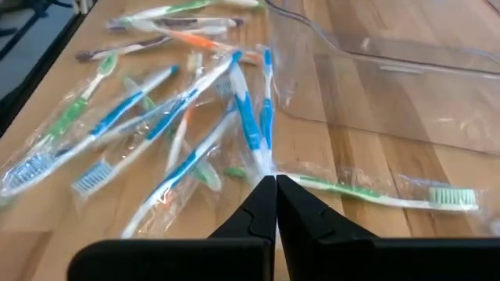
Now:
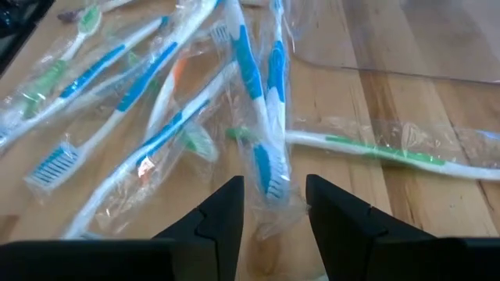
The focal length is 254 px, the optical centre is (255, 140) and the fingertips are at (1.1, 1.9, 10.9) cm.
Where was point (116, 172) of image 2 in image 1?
[150, 198]
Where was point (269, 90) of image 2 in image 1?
[261, 140]
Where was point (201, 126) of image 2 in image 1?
[210, 163]
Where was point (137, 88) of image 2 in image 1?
[154, 131]
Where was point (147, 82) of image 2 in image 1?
[164, 127]
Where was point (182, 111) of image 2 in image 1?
[195, 152]
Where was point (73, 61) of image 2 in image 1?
[92, 99]
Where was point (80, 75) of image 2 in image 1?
[107, 115]
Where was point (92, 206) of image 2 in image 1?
[136, 222]
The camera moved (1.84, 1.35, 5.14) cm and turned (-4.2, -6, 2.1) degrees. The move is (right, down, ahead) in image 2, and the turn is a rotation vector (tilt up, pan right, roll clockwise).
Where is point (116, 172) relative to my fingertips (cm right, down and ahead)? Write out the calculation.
In image 1: (150, 198)
Lens distortion: small
With the camera's turn undone = (150, 198) rotated by (4.2, 6, -2.1) degrees = (183, 180)
Disparity in x = 183 - 116 = 67 px
Pixels from centre = 183 - 255 = -72 px
Depth = (focal length · move right - pixels from centre · move ahead) / disparity = (254 · 1.84 - (-72) · 5.14) / 67 = (467.36 - (-370.08)) / 67 = 837.44 / 67 = 12.5 cm
Right of the camera = (x - centre x) · depth / focal length = (116 - 255) · 12.5 / 254 = -6.8 cm
Down from the camera = (y - centre y) · depth / focal length = (172 - 140) · 12.5 / 254 = 1.6 cm
Offset = (right, down, depth) - fingertips = (-6.8, 1.6, 12.5) - (1.1, 1.9, 10.9) = (-7.9, -0.3, 1.6) cm
Would the fingertips close on that exact spot? no
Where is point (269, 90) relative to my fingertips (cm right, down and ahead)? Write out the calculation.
In image 1: (261, 140)
Lens distortion: small
With the camera's turn undone = (261, 140) rotated by (4.2, 6, -2.1) degrees = (287, 121)
Disparity in y = 121 - 90 = 31 px
Pixels from centre = 121 - 140 = -19 px
Depth = (focal length · move down - pixels from centre · move ahead) / disparity = (254 · 1.35 - (-19) · 5.14) / 31 = (342.9 - (-97.66)) / 31 = 440.56 / 31 = 14.2 cm
Right of the camera = (x - centre x) · depth / focal length = (269 - 255) · 14.2 / 254 = 0.8 cm
Down from the camera = (y - centre y) · depth / focal length = (90 - 140) · 14.2 / 254 = -2.8 cm
Offset = (right, down, depth) - fingertips = (0.8, -2.8, 14.2) - (1.1, 1.9, 10.9) = (-0.3, -4.7, 3.3) cm
Would the fingertips close on that exact spot? no
